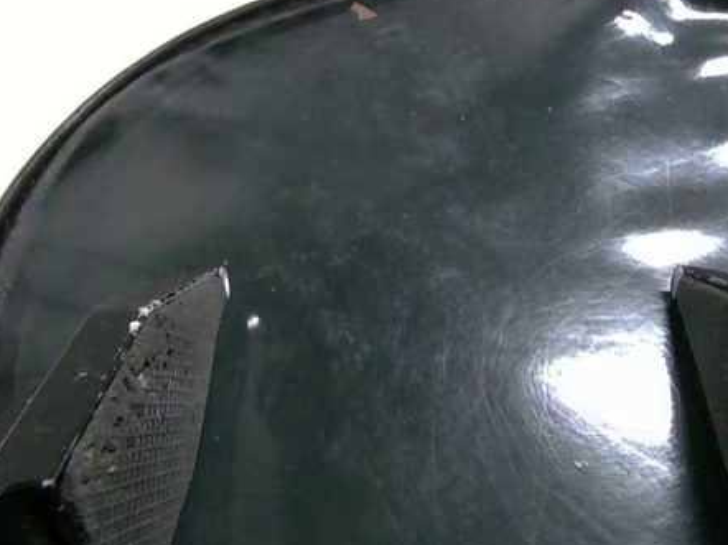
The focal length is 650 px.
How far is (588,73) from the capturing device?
0.129 metres

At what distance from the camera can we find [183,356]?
3.37 inches

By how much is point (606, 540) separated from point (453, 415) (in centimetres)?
2.6

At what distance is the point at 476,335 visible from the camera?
103 mm

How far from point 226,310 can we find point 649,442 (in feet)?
0.230

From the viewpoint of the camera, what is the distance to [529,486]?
90 millimetres

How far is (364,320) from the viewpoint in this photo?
4.26 inches

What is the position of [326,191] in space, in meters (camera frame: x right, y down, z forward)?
(-0.007, -0.015, 0.125)

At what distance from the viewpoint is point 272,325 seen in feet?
0.364

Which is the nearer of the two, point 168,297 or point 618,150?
point 168,297

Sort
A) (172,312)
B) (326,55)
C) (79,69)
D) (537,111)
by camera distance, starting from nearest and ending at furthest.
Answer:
(172,312)
(537,111)
(326,55)
(79,69)

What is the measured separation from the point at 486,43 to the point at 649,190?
0.167 ft

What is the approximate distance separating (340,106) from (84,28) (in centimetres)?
9.7

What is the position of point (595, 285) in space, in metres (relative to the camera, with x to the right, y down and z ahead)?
(0.037, 0.002, 0.104)

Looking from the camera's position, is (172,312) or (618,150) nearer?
(172,312)

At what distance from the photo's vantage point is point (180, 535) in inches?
3.71

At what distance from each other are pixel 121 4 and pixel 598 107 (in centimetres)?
14.5

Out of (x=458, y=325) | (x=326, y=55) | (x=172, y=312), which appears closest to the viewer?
(x=172, y=312)

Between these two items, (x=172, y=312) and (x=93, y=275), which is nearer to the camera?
(x=172, y=312)

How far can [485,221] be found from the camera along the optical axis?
0.375 ft

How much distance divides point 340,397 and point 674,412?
0.049 metres

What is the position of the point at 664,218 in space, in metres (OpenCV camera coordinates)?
(0.051, -0.009, 0.108)

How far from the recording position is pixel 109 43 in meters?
0.181
